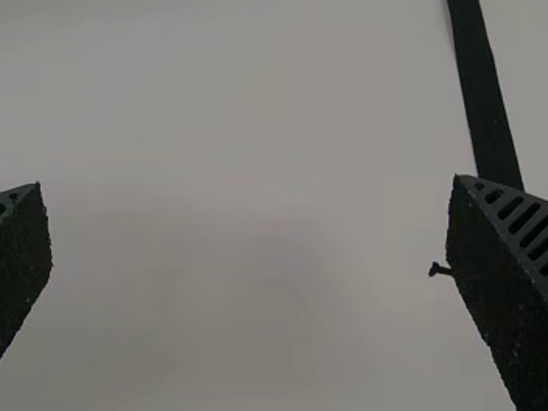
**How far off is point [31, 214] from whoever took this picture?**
11.5cm

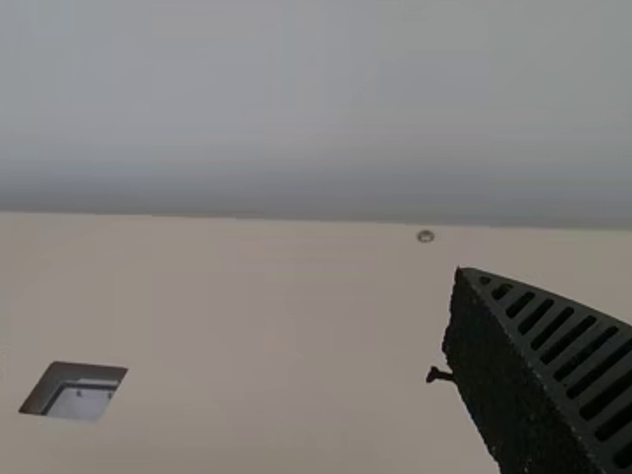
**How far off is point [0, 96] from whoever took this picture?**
65.6cm

